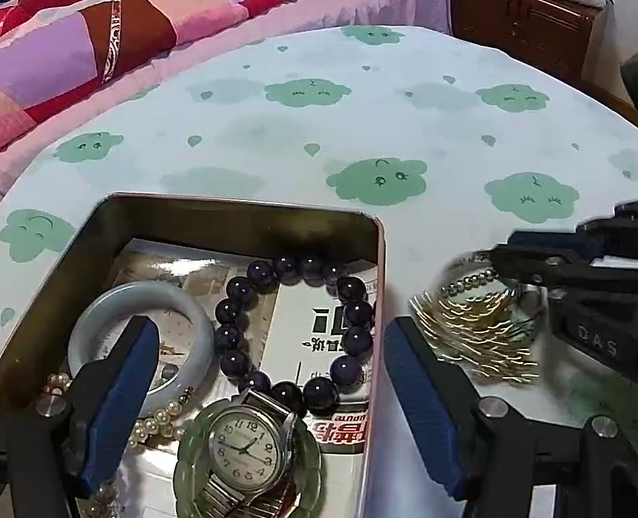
- So how far away from us is pixel 205,345 in this picture?
- 18.0 centimetres
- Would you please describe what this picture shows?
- A black and blue gripper is positioned over a metal tray holding a wristwatch, bangles and beaded jewellery, with a gold-coloured piece of jewellery lying outside it on a pale patterned cloth.
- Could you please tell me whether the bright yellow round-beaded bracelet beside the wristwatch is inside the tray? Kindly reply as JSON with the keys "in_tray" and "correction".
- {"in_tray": true, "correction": "The round-beaded bracelet beside the watch is dark purple, not bright yellow."}
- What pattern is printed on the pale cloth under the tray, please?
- Green clouds with little faces
- Give me the depth of the patchwork quilt at 130,21.
- 67.5 centimetres
- Between the patchwork quilt at 130,21 and pixel 196,104, what's the distance?
- 56.0 centimetres
